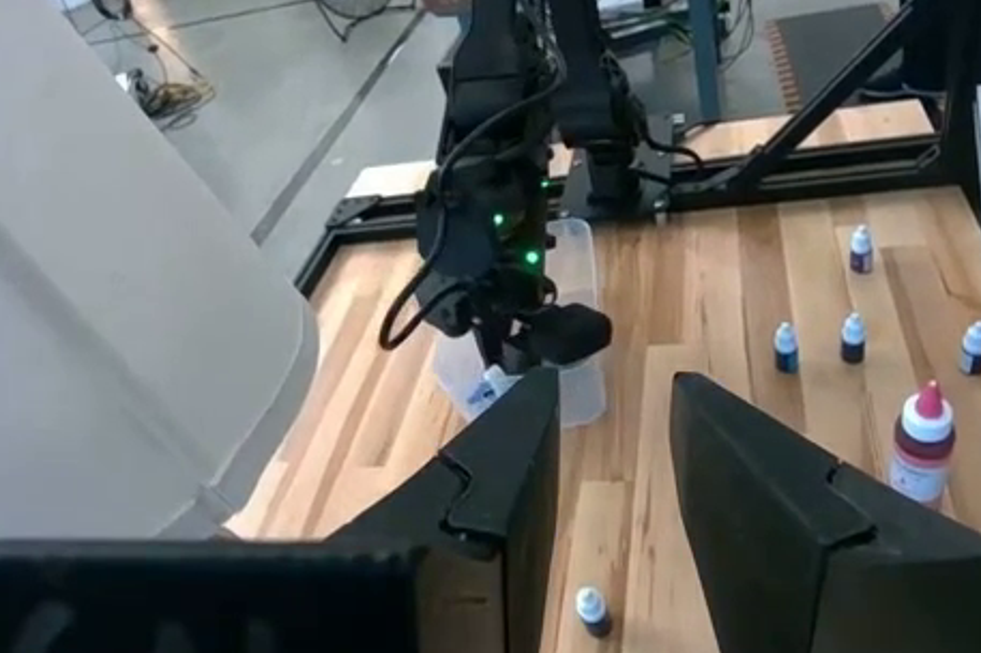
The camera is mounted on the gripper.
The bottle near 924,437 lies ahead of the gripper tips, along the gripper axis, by 0.277 m.
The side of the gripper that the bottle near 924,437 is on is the right.
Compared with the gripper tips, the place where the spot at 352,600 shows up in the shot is lower.
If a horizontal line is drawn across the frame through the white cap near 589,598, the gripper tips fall above it.
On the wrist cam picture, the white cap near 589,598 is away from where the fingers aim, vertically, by 0.288 m down.
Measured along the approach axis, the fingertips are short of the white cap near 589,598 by 0.257 m.
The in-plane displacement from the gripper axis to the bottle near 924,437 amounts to 0.214 m right and 0.180 m down.
